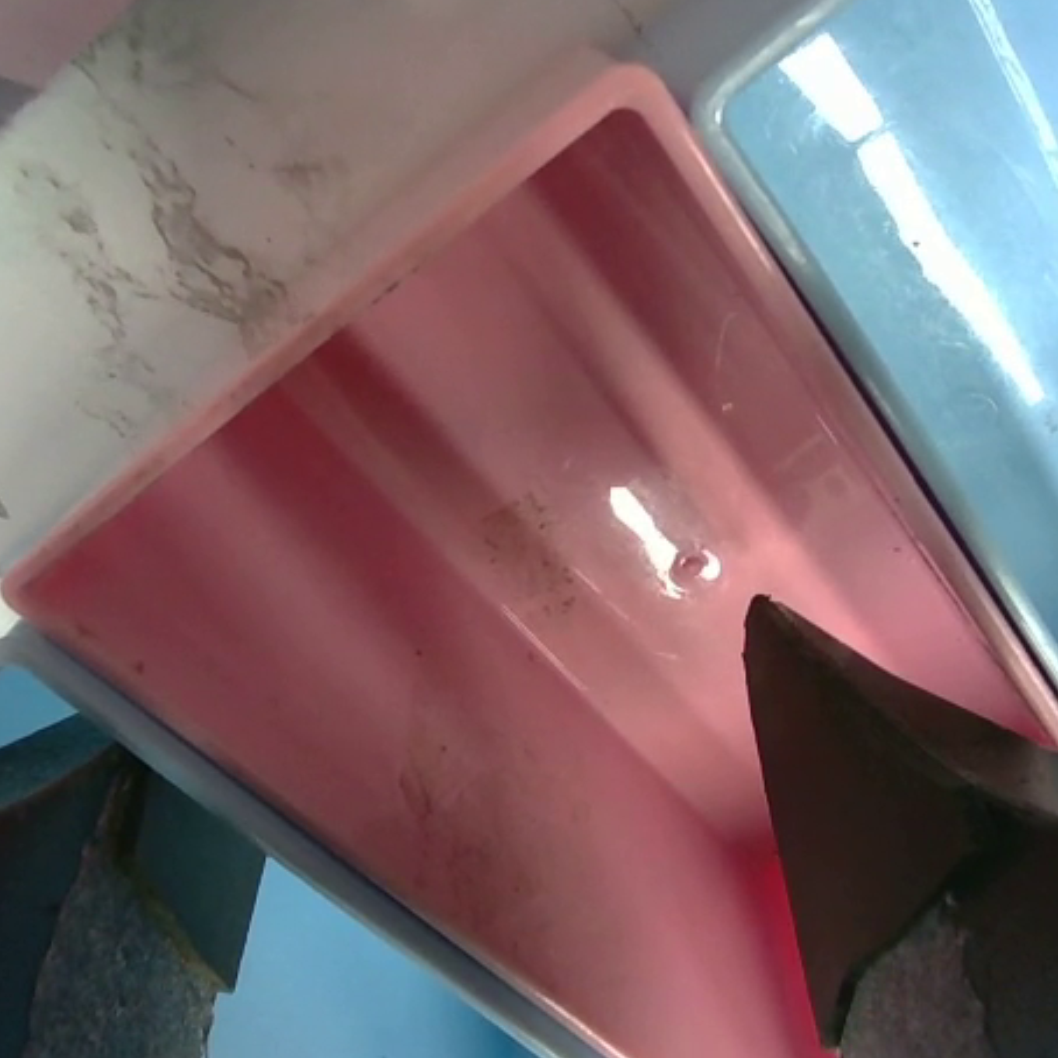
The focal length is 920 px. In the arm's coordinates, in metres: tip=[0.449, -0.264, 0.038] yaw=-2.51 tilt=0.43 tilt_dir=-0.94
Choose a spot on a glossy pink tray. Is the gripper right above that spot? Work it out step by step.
Glossy pink tray: pixel (471, 551)
Where the gripper would land: (521, 566)
Error right in the picture ≈ -0.008 m
Error up in the picture ≈ 0.004 m
Picture right, in the arm's axes = (cos(yaw), sin(yaw)) = (cos(-2.51), sin(-2.51)) = (-0.807, -0.590)
Picture up, in the arm's axes = (-sin(yaw), cos(yaw)) = (0.590, -0.807)
Move = error right * picture right + error up * picture up = -0.008 * (-0.807, -0.590) + 0.004 * (0.590, -0.807) = (0.009, 0.001) m
Goal = tip + move = (0.449, -0.264) + (0.009, 0.001) = (0.458, -0.263) m
Distance to move = sqrt(0.009^2 + 0.001^2) = 0.009 m
Lined up (within 0.02 m)? 0.009 < 0.02, so yes
